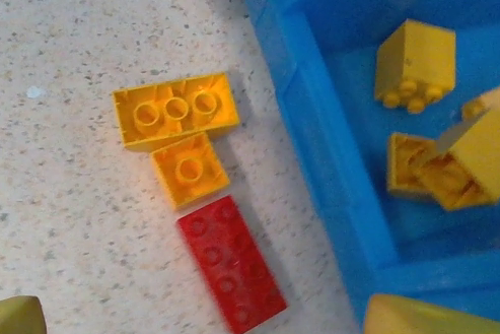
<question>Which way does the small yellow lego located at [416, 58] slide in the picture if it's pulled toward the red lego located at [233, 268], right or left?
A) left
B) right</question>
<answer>A</answer>
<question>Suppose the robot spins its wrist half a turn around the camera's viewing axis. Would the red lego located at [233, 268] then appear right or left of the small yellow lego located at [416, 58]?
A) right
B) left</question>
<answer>A</answer>
